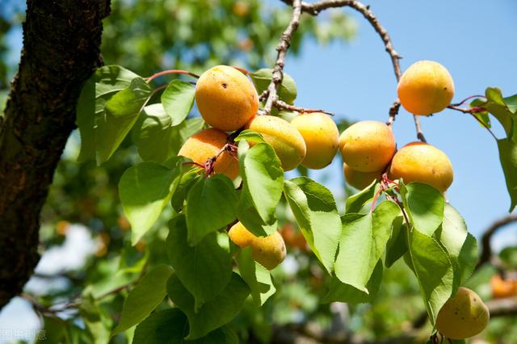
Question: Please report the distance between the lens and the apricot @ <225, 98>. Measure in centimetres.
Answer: The apricot @ <225, 98> sits about 53 centimetres away.

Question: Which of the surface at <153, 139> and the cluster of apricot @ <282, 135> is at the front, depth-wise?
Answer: The cluster of apricot @ <282, 135> is nearer the lens.

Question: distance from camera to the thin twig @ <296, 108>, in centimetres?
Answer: About 58 centimetres.

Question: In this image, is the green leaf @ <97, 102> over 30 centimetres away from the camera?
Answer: yep

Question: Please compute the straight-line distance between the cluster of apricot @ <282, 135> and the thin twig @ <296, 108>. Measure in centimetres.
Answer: About 7 centimetres.

